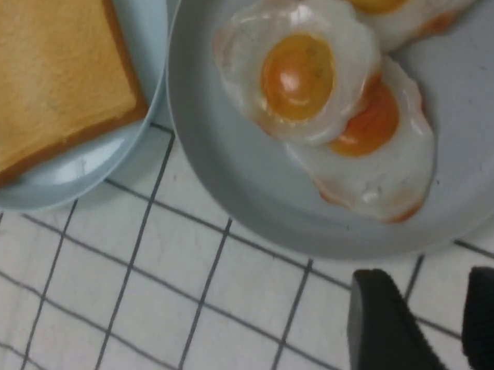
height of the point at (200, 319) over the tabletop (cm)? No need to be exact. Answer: 0 centimetres
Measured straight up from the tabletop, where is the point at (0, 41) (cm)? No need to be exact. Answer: 2 centimetres
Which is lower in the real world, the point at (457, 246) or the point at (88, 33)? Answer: the point at (457, 246)
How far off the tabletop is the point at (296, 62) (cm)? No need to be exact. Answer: 2 centimetres
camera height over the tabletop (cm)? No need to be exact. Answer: 25 centimetres
